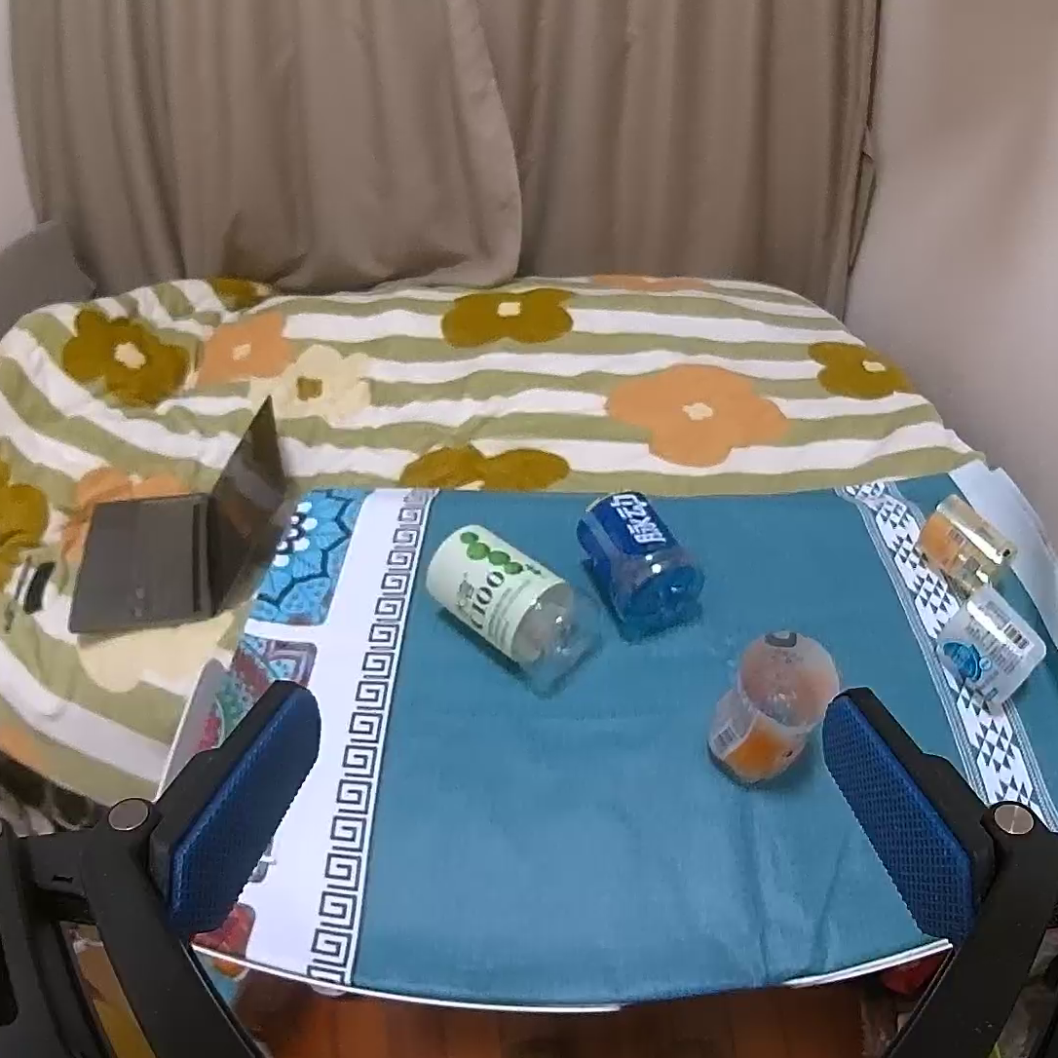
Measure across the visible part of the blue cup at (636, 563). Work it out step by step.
Physical size ≈ 10.5 cm
Edge pixels: (597, 501), (676, 628)
Size in the image = √((676 − 597)² + (628 − 501)²) = 150 px
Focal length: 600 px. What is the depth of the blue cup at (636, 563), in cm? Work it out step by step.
Distance = focal length × physical size ÷ size in the image = 600 × 10.5 ÷ 150 = 42.0 cm
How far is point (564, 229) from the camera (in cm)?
138.1
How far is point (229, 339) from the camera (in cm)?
111.6
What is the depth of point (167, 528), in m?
0.734
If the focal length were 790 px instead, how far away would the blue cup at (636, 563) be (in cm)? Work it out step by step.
Distance = focal length × physical size ÷ size in the image = 790 × 10.5 ÷ 150 = 55.3 cm
